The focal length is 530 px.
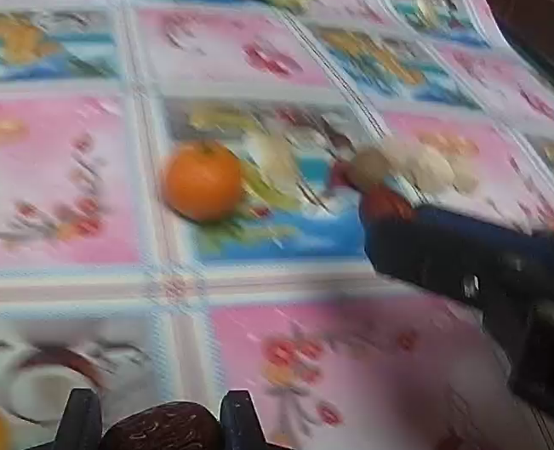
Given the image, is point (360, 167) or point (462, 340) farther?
point (360, 167)

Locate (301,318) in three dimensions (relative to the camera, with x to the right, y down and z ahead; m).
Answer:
(0.010, 0.036, 0.205)

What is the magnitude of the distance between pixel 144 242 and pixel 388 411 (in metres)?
0.12

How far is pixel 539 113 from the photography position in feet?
1.51

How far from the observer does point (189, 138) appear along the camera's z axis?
0.896ft

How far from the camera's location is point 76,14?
36.6 cm

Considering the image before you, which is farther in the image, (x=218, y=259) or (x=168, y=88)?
(x=168, y=88)

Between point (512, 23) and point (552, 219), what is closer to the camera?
point (552, 219)

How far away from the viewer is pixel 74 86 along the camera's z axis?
11.30 inches

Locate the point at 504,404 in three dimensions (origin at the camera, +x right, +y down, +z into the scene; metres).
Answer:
(0.100, 0.072, 0.200)

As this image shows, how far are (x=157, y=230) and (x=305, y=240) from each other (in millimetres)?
67

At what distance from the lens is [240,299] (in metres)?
0.20

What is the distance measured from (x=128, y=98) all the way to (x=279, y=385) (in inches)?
7.53

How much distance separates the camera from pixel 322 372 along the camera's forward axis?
189mm

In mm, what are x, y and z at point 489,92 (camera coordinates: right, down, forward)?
(202, -123, 452)

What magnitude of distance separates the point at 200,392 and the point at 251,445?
7.7 cm

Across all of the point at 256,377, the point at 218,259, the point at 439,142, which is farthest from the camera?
the point at 439,142

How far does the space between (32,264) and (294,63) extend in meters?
0.25

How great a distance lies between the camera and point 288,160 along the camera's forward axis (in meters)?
0.28

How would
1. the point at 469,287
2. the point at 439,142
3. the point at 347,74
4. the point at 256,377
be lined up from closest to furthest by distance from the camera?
the point at 469,287
the point at 256,377
the point at 439,142
the point at 347,74

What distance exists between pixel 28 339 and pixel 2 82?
7.39 inches

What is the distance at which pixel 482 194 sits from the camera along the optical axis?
31.2 centimetres

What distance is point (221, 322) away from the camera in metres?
0.19
